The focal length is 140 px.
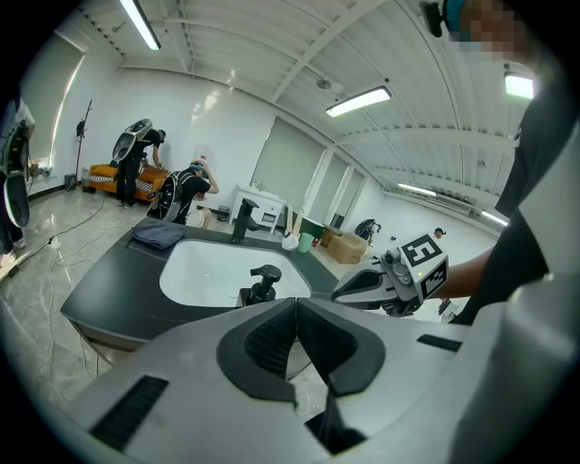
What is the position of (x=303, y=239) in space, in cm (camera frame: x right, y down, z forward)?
(5.9, 4.0, 70.0)

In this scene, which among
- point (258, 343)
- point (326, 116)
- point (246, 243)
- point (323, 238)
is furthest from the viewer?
point (323, 238)

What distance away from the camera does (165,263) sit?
10.91 inches

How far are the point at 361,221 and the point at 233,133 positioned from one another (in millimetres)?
4599

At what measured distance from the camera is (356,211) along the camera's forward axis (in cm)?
431.1

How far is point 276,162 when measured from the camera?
115.44 inches

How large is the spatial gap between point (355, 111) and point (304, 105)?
1.036 meters

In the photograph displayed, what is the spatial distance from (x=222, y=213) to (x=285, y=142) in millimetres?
2109

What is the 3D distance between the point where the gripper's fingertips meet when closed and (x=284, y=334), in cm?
3.5

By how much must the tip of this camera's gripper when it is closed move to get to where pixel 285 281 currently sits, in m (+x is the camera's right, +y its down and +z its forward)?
(-0.031, 0.141, 0.408)

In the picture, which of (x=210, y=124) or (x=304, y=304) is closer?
(x=304, y=304)

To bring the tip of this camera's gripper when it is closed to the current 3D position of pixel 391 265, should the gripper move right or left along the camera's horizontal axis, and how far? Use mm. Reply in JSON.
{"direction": "right", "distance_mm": 161}

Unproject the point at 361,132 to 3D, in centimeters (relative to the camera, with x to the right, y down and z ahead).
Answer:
(155.0, -222.6, 247.1)

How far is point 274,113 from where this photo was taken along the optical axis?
240.7 cm

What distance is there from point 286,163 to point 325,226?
6.124 ft

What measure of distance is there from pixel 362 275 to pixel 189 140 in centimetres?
334.5

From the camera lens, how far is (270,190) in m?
3.131

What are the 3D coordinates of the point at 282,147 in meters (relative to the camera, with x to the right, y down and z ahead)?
(-0.217, -1.943, 2.831)

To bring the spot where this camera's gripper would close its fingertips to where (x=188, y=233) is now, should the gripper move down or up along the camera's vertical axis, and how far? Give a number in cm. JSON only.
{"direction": "up", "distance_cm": 4.8}

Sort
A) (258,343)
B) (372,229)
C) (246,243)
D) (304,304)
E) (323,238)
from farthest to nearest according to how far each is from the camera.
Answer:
(372,229) → (323,238) → (246,243) → (304,304) → (258,343)

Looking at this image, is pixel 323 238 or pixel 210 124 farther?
pixel 323 238

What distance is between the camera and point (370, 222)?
4.142 m

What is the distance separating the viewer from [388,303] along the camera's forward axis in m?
0.177

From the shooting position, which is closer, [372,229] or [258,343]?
[258,343]

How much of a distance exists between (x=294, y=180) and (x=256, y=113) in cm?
176.5

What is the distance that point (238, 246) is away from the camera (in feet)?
1.729

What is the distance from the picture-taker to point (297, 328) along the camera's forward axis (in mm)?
99
